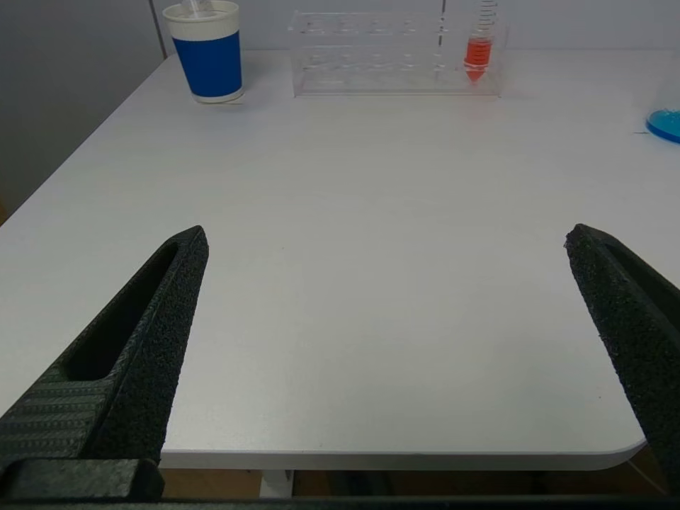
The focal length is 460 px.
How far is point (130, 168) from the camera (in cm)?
40.7
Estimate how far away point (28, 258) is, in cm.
31.5
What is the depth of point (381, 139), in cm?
44.5
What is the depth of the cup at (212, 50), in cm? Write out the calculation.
True span ≈ 6.8 cm
Endpoints: (176, 52), (240, 49)
Apparent span = √((240 − 176)² + (52 − 49)²) = 64 px
Depth = focal length × true span / apparent span = 460 × 6.8 / 64 = 48.9 cm
